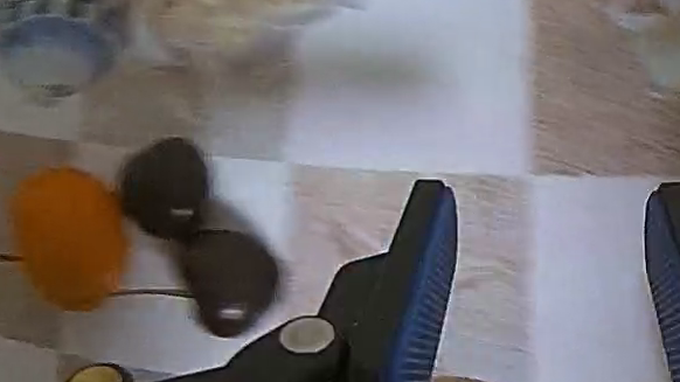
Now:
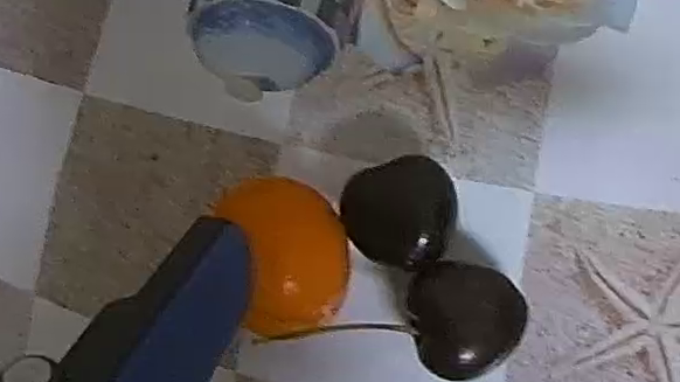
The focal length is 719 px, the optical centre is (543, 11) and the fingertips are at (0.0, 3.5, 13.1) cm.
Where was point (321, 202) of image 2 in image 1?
[101, 187]
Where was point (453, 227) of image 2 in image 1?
[213, 199]
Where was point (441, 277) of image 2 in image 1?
[202, 244]
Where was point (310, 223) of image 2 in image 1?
[87, 204]
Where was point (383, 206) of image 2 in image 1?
[148, 184]
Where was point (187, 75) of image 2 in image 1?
out of view
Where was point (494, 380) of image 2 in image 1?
[265, 334]
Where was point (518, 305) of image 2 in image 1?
[271, 264]
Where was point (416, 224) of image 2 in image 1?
[172, 198]
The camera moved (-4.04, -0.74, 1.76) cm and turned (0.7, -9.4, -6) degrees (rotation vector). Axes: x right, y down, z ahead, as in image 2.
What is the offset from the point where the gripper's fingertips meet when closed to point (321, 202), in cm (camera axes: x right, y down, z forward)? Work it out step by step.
Match in image 1: (101, 187)
Lens distortion: too large to triangulate
Depth by eye ≈ 14.9 cm
Right of the camera ≈ -4.9 cm
Down from the camera ≈ 4.2 cm
Offset = (right, down, depth) - fingertips = (-4.9, 4.2, 14.9) - (0.0, 3.5, 13.1) = (-4.9, 0.7, 1.8) cm
Is that point where the fingertips would close? no
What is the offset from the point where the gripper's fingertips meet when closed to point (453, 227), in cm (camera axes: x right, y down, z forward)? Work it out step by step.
Match in image 1: (213, 199)
Lens distortion: too large to triangulate
Depth by eye ≈ 15.9 cm
Right of the camera ≈ -2.1 cm
Down from the camera ≈ 4.9 cm
Offset = (right, down, depth) - fingertips = (-2.1, 4.9, 15.9) - (0.0, 3.5, 13.1) = (-2.1, 1.4, 2.8) cm
Is that point where the fingertips would close? no
